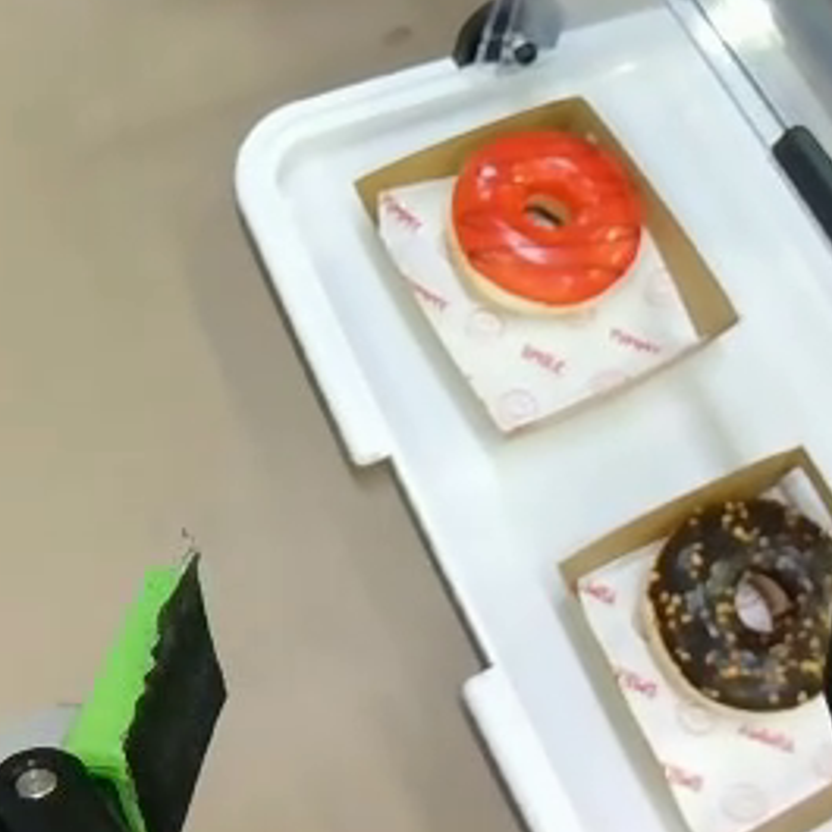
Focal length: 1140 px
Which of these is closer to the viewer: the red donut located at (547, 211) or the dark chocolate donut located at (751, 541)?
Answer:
dark chocolate donut
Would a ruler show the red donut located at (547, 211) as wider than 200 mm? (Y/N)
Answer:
N.
